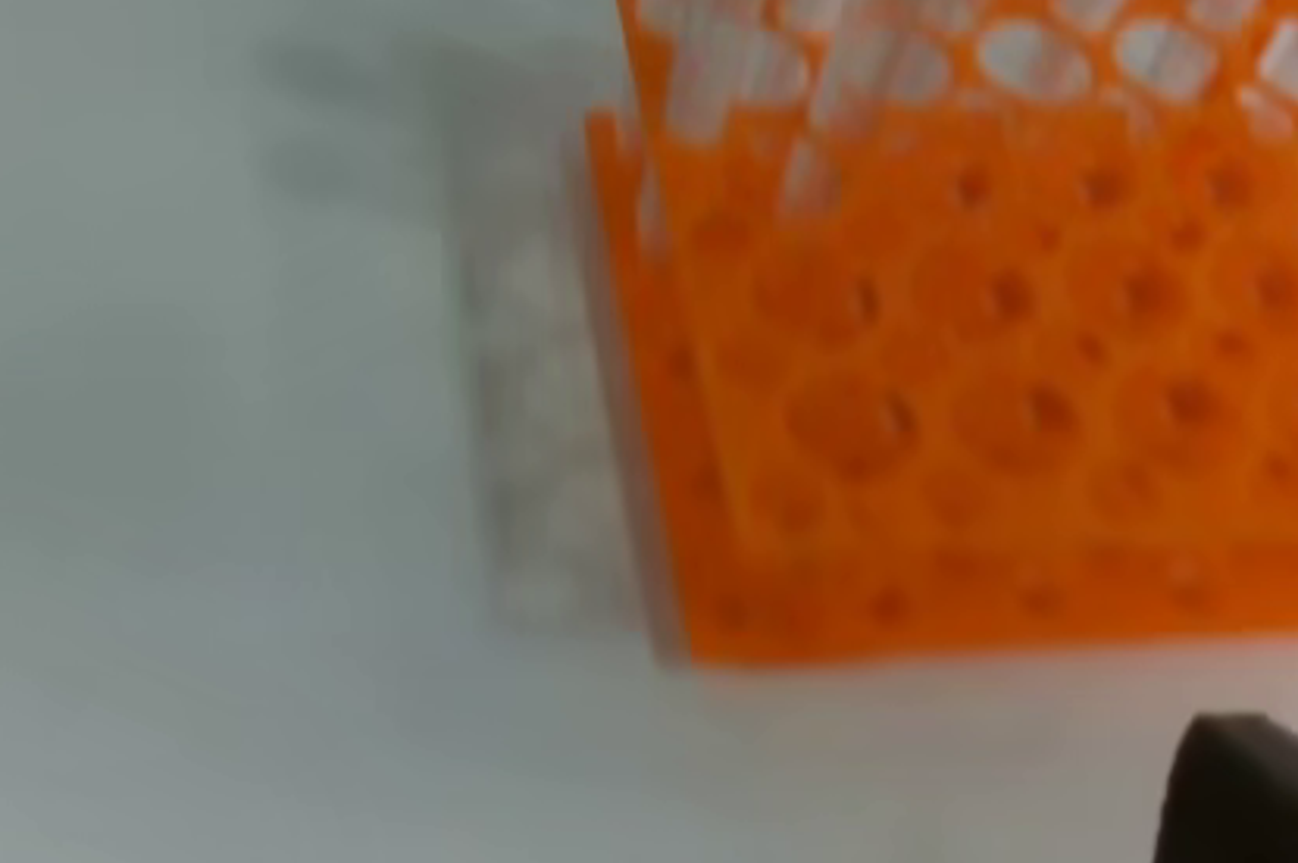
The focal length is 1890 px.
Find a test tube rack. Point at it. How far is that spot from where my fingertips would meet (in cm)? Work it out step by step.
Where the fingertips would meet: at (509, 850), depth ≈ 12.4 cm
Test tube rack: at (1083, 383), depth ≈ 42.1 cm
Ahead = object depth - fingertip depth = 42.1 - 12.4 = 29.7 cm
Right of the fingertips ≈ 13.5 cm
Down from the fingertips ≈ -3.1 cm
Total distance = sqrt(ahead^2 + right^2 + down^2) = sqrt(29.7^2 + 13.5^2 + (-3.1)^2) = 32.8 cm
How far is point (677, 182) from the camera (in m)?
0.435
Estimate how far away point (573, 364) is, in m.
0.472
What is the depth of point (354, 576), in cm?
42.8
